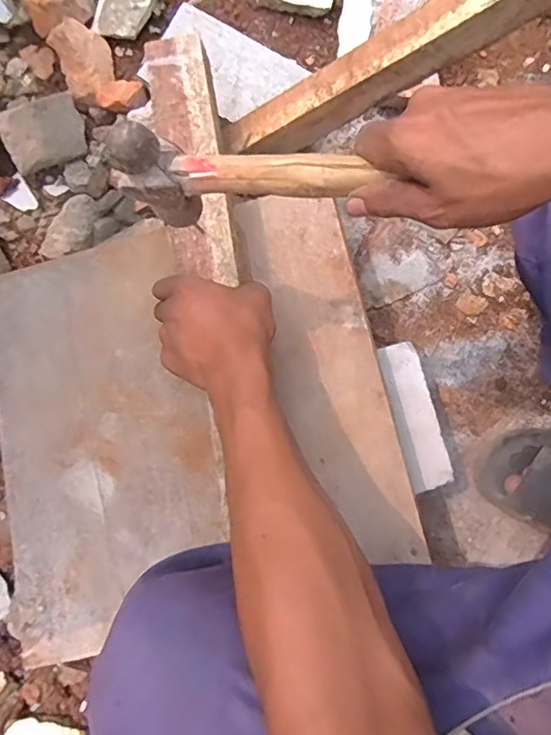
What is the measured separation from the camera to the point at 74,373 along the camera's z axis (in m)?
0.61

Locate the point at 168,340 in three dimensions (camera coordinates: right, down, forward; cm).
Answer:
(-9.0, -2.3, 48.5)

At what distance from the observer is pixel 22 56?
71.5 cm

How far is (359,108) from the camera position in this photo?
53.5 centimetres

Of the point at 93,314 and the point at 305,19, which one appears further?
the point at 305,19

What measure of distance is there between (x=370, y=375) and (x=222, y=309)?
0.17 metres

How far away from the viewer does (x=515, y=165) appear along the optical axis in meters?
0.27

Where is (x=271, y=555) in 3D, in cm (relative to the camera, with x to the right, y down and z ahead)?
(-0.2, 10.3, 32.3)

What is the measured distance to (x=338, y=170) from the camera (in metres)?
0.33

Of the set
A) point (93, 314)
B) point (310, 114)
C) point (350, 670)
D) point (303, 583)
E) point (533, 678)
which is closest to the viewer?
point (350, 670)

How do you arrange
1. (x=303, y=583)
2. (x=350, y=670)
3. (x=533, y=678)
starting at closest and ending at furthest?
(x=350, y=670) → (x=303, y=583) → (x=533, y=678)

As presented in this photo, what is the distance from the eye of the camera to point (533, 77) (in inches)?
28.44

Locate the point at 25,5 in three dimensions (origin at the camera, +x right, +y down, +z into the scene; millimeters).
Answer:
(-318, -460, 703)

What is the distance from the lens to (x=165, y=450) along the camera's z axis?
1.931ft

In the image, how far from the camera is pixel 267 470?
1.176ft

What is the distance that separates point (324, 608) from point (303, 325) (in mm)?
325

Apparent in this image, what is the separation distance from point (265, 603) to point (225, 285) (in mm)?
272

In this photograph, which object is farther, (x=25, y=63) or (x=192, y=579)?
(x=25, y=63)

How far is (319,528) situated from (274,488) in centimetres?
3.6

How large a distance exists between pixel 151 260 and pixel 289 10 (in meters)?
0.38

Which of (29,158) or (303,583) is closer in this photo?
(303,583)

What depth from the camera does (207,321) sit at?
0.46m

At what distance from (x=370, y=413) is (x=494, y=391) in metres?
0.23
